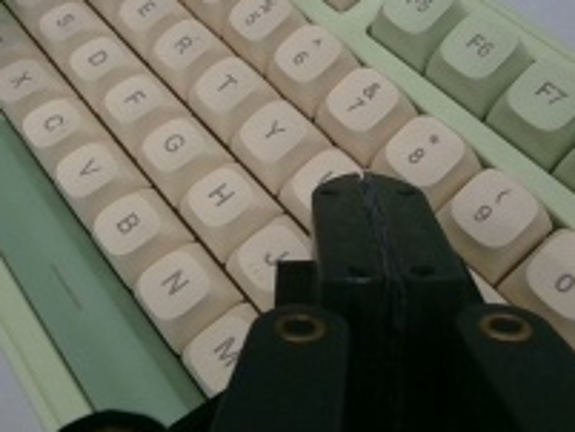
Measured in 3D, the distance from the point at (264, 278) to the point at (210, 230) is 1.7 cm.
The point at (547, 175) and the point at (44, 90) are 12.4 cm apart.
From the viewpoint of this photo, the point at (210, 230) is 13.4 cm away.
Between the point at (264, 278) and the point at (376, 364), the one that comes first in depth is the point at (376, 364).
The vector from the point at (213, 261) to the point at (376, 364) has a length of 6.4 cm.
